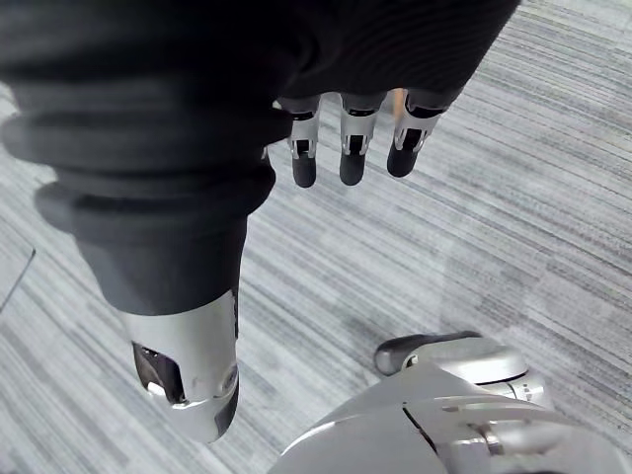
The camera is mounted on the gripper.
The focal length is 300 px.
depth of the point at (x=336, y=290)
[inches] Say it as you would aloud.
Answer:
Twenty-four inches
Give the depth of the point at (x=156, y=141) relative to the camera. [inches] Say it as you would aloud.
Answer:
Two inches
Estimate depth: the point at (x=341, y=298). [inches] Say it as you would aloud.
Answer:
Twenty-three inches
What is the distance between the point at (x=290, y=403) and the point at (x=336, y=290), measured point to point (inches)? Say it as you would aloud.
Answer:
Nine inches
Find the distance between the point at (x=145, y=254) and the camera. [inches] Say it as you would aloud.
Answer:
Two inches
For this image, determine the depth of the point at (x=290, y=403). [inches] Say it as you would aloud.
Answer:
Twenty-three inches
